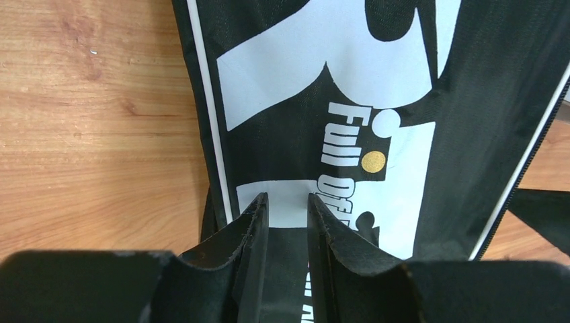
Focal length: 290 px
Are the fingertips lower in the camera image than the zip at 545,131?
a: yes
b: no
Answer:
a: yes
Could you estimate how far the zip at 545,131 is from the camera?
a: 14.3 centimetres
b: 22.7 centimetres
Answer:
a: 14.3 centimetres
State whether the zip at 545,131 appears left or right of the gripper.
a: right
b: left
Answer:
a: right
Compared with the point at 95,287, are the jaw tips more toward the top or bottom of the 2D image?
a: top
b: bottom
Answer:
a: top
